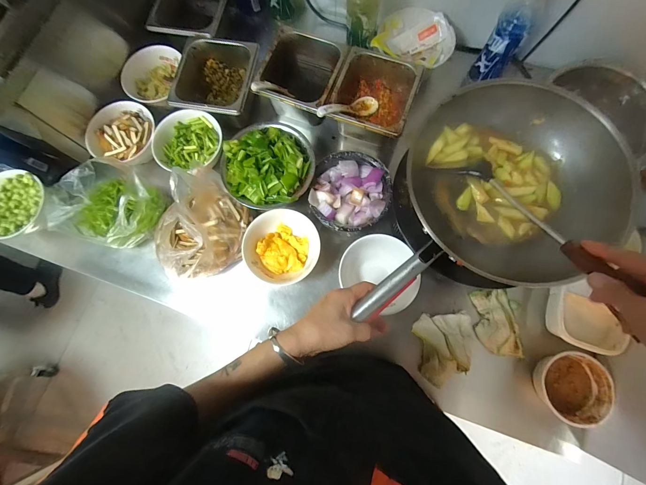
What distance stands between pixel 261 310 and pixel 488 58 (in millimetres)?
1395

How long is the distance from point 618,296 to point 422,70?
0.51m

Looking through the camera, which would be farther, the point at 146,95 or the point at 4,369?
the point at 4,369

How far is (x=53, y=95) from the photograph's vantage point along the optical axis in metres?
0.55

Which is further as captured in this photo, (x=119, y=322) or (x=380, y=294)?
(x=119, y=322)

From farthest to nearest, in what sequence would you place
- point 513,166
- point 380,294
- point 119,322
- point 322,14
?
1. point 119,322
2. point 322,14
3. point 513,166
4. point 380,294

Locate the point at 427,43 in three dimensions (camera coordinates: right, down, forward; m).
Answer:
(0.241, -0.455, 0.679)

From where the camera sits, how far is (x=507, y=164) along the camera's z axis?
52.4 cm

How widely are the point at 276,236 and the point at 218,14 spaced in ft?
1.67

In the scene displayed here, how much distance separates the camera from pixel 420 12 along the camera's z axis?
663 mm

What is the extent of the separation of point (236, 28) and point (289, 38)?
1.142 feet

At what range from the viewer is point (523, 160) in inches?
20.68

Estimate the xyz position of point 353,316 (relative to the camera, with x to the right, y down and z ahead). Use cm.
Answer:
(4.1, 10.0, 40.1)

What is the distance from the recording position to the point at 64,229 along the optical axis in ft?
1.86

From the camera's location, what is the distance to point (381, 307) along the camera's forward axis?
40.3cm

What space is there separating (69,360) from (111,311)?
11.68 inches

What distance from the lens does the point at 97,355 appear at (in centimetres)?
144.6

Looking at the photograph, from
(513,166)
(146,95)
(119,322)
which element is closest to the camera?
(513,166)

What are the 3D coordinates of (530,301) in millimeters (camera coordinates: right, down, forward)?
(430, 122, 612)

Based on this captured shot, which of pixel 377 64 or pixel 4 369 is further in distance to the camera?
pixel 4 369

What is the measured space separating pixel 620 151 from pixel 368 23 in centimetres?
48.7

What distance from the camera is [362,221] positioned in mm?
586

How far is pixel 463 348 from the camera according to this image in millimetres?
535
